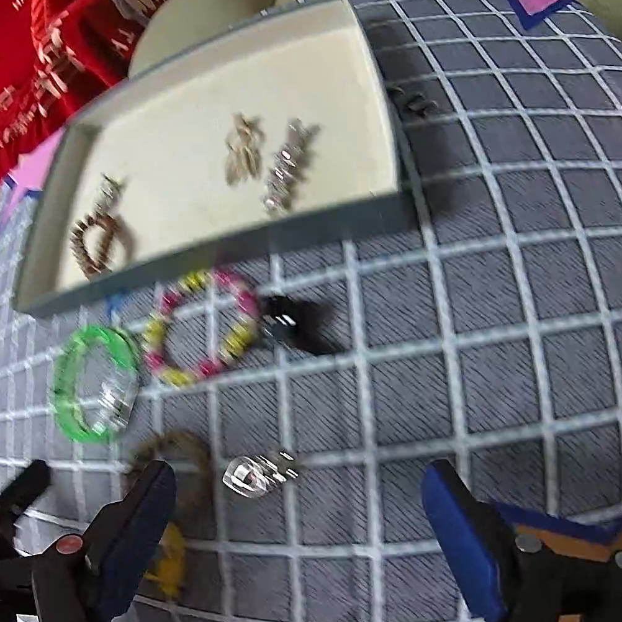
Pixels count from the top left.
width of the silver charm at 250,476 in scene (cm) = 2
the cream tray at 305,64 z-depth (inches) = 8
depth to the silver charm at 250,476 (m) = 0.18
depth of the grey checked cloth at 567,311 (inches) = 5
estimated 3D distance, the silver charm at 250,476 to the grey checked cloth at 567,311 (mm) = 168
